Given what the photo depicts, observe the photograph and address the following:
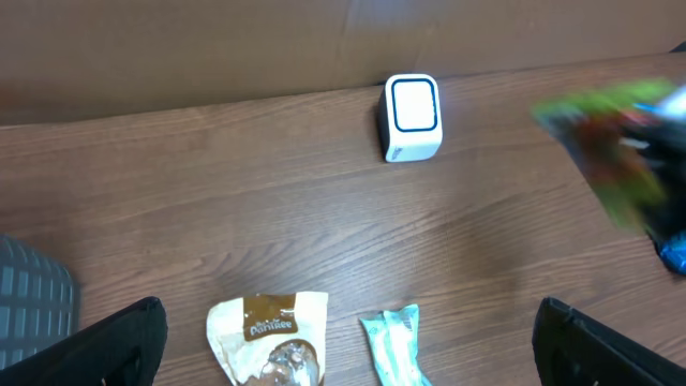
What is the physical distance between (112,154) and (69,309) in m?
0.231

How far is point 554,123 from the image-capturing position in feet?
1.207

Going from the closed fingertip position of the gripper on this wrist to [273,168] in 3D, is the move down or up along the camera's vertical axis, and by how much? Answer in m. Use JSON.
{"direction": "up", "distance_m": 0.074}

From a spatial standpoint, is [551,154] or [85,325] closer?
[85,325]

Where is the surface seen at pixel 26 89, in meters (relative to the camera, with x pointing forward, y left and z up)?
(0.487, 0.453, 0.148)

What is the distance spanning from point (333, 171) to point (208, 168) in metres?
0.199

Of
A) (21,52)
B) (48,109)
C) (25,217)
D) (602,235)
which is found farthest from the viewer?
(602,235)

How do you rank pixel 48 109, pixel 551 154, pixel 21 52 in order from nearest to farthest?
pixel 21 52 < pixel 48 109 < pixel 551 154

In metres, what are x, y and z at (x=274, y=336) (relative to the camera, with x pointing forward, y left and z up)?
(0.449, 0.092, -0.184)

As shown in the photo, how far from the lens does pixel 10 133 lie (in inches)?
20.48

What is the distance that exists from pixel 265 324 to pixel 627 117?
45.1 centimetres

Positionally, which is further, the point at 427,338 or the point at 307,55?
the point at 307,55

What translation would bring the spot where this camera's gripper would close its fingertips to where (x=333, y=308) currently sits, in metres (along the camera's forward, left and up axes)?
(0.407, 0.017, -0.132)

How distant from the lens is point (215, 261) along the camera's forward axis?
0.500m

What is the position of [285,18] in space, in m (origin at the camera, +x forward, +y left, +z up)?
(0.473, 0.083, 0.239)

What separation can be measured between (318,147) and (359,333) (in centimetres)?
30.1

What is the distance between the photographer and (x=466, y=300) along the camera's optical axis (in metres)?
0.535

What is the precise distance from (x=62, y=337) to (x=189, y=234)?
0.182 m

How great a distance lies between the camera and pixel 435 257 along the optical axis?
55.3cm

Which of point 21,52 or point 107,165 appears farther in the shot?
point 107,165

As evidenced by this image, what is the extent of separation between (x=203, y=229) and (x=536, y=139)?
0.618 meters

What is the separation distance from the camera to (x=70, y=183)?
19.99 inches

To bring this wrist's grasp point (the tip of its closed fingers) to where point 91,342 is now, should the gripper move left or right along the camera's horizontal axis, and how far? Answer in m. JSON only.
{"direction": "left", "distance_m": 0.051}

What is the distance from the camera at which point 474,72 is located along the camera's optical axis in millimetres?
695

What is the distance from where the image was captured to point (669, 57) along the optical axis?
31.94 inches

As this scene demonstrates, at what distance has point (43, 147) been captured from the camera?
1.706 feet

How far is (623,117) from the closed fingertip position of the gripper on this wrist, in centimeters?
33.7
